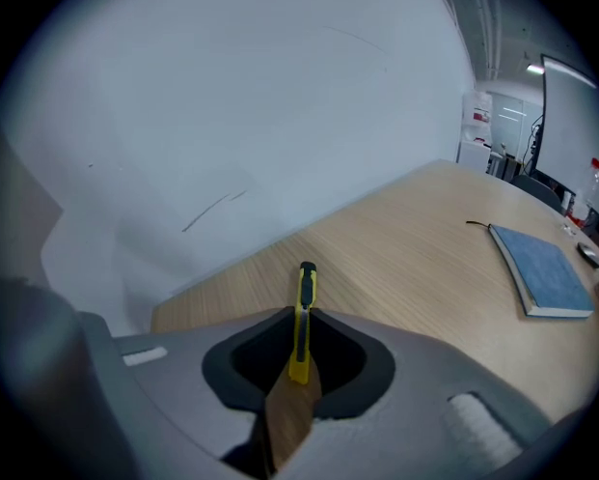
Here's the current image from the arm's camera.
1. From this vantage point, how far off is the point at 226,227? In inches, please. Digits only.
7.4
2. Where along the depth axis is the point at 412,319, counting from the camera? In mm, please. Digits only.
91
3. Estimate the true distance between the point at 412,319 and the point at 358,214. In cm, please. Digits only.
16.5
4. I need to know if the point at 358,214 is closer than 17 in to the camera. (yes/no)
Yes
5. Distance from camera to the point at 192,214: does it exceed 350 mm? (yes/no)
No
